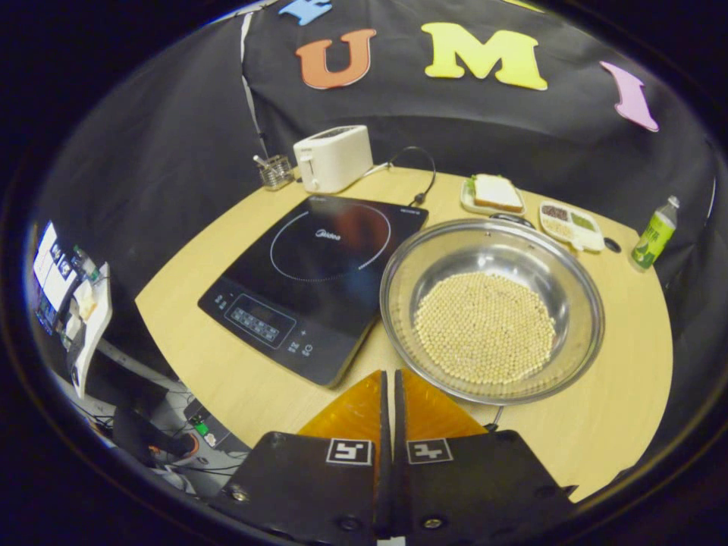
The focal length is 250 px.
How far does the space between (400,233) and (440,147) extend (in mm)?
508

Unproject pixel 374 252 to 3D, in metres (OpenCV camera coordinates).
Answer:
(0.015, -0.033, 0.342)

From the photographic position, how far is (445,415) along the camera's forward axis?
3.37 inches

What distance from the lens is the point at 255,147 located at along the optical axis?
2.059 feet

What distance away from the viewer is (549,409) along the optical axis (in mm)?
178

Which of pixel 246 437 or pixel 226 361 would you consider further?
pixel 226 361

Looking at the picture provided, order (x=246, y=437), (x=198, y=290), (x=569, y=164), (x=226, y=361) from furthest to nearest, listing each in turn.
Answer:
(x=569, y=164) → (x=198, y=290) → (x=226, y=361) → (x=246, y=437)

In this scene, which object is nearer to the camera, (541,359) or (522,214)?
(541,359)

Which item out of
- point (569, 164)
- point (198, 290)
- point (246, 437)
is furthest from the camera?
point (569, 164)

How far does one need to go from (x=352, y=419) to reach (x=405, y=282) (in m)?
0.22

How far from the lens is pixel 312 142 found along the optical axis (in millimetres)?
491

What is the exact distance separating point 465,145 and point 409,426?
2.596ft

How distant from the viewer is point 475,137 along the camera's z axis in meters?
0.57

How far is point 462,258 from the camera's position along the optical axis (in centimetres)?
33.0

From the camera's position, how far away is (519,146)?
1.719 ft

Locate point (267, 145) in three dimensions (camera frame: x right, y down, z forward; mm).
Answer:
(-443, -640, 885)

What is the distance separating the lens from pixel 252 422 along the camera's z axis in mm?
222

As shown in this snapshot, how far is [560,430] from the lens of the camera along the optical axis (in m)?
0.15

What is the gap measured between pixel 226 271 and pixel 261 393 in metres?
0.21

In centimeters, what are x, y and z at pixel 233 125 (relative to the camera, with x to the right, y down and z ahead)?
(-42.8, -52.5, 55.0)

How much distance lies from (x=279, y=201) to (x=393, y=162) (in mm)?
407

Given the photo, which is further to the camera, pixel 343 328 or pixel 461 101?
pixel 461 101

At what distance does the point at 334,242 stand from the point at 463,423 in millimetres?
324
